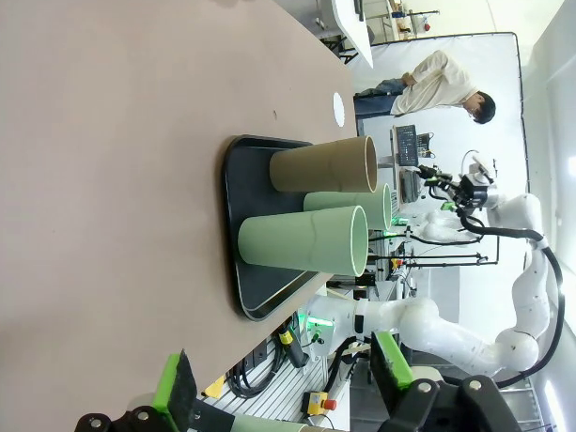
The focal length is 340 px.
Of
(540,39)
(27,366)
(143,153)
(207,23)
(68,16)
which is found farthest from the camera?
(540,39)

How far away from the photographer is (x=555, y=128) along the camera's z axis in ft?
8.756

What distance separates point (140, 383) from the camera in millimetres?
286

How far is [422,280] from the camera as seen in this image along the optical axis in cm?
279.7

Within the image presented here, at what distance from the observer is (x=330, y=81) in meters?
0.851

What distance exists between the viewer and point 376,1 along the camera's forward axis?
2825 mm

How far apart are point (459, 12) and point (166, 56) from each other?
3.616m

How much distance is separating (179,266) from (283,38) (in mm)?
480

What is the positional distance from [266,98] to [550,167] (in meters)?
3.635

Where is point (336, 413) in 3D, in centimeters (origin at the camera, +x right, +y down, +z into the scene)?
(17.0, 68.2, 103.5)

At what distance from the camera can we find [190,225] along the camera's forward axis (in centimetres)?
37.0

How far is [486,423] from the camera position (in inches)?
2.96

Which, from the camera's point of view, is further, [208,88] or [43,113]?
[208,88]

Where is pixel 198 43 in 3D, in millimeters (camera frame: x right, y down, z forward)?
(-110, -213, 374)

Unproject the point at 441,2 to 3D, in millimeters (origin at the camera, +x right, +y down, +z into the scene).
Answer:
(1582, -2211, 2789)

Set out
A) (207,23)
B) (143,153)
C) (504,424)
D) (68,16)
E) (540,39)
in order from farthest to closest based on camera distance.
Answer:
(540,39) > (207,23) > (143,153) > (68,16) > (504,424)

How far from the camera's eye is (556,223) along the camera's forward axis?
287.6 cm

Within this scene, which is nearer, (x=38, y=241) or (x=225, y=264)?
(x=38, y=241)

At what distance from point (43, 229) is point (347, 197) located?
496 millimetres

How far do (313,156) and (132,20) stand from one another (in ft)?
1.013

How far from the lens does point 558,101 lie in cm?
253.0

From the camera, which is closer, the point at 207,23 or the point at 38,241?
the point at 38,241

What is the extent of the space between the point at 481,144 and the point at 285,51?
8.763ft
